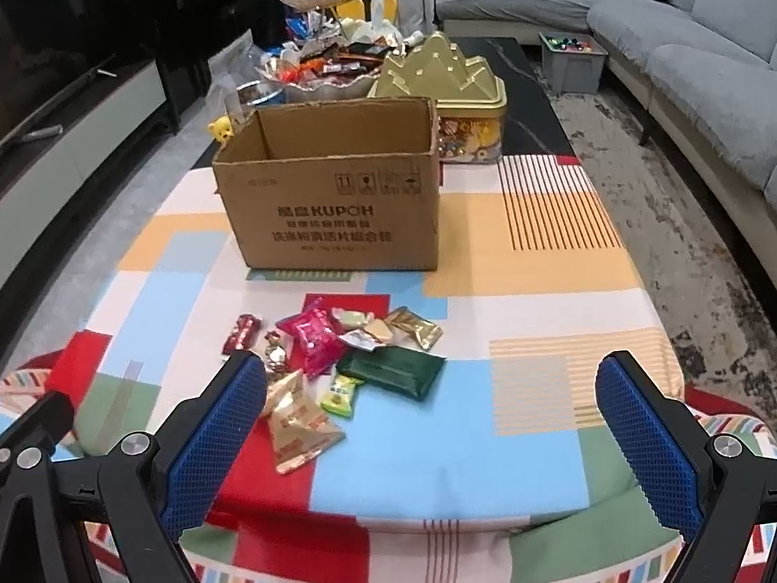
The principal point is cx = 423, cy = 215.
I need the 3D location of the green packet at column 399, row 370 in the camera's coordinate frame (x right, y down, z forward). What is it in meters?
(-0.029, 0.130, 0.379)
